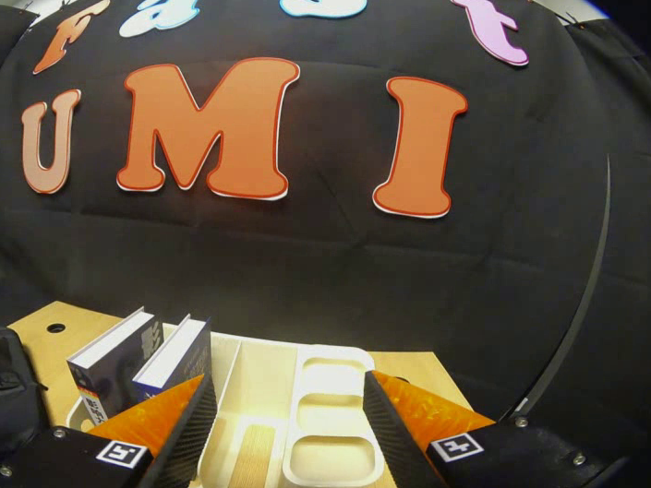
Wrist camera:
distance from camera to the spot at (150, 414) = 8.6 centimeters
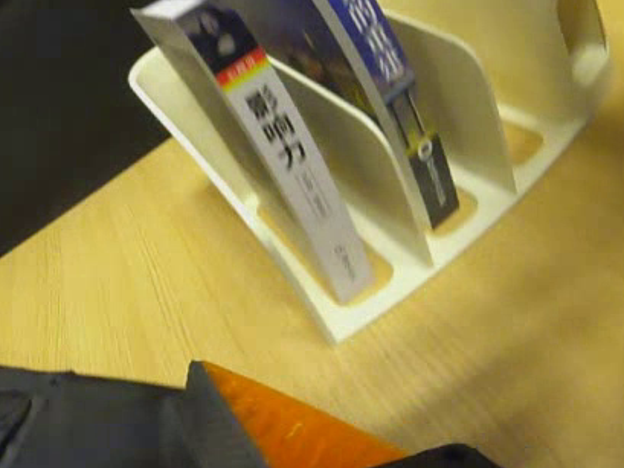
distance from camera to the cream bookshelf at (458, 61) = 31.0 centimeters
